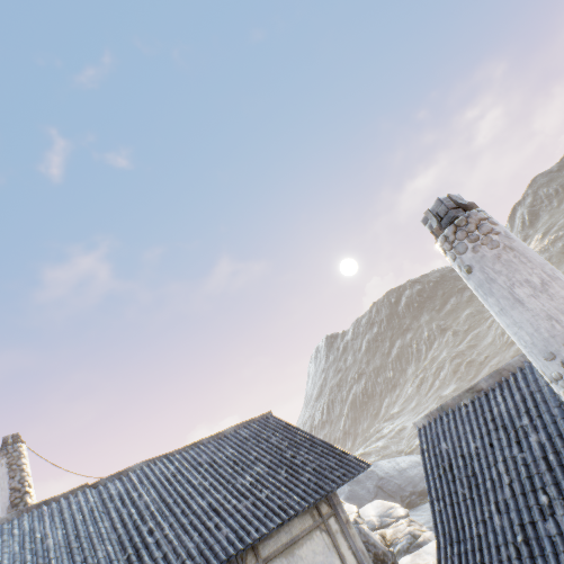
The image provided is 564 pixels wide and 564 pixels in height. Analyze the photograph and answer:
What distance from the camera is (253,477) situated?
31.1 ft

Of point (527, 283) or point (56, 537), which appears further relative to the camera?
point (56, 537)

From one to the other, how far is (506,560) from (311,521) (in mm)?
4303

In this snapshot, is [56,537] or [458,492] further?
[56,537]

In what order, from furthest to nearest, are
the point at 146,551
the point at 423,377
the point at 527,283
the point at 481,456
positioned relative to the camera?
the point at 423,377
the point at 146,551
the point at 481,456
the point at 527,283

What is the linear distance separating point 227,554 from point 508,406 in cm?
606

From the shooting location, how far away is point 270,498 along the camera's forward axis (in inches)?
337

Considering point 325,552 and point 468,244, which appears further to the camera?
point 325,552

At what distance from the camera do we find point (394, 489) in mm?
31846

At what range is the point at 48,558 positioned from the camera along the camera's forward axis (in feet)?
24.2

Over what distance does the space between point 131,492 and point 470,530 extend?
7.76 metres

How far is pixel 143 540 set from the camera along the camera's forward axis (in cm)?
768

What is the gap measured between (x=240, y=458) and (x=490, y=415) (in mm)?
6714

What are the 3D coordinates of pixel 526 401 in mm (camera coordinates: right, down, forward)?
(4416, 2150, 6433)

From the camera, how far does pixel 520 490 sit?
231 inches

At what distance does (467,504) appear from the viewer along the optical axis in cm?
674

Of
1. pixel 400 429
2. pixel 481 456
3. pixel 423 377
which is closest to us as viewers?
pixel 481 456

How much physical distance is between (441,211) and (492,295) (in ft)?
4.16

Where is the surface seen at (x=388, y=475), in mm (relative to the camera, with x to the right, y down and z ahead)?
(9951, 17891, 33449)

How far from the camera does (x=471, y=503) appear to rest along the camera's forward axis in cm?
663

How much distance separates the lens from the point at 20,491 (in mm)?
11604

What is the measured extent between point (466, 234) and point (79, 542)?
9.53m

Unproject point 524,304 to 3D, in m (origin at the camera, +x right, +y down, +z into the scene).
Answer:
(2.63, 0.24, 3.85)
